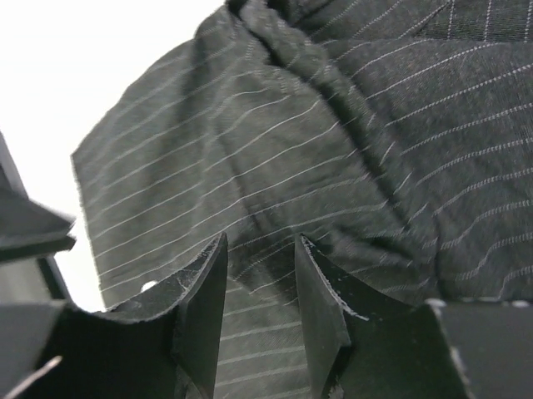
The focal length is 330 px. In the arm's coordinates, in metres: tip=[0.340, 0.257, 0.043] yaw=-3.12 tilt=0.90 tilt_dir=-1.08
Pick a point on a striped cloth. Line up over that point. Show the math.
Striped cloth: pixel (375, 125)
Spot straight below the gripper: (268, 242)
Error right in the image ≈ 0.047 m
Error up in the image ≈ 0.053 m
Image right, in the arm's axes = (cos(yaw), sin(yaw)) = (cos(-3.12), sin(-3.12)) = (-1.000, -0.022)
Image up, in the arm's axes = (-sin(yaw), cos(yaw)) = (0.022, -1.000)
Move = error right × image right + error up × image up = 0.047 × (-1.000, -0.022) + 0.053 × (0.022, -1.000) = (-0.046, -0.054) m
Target = tip + move = (0.340, 0.257) + (-0.046, -0.054) = (0.294, 0.203) m
Length of the move = √((-0.046)² + (-0.054)²) = 0.071 m
Lined up before the move (within 0.02 m)? 0.071 ≥ 0.02, so no
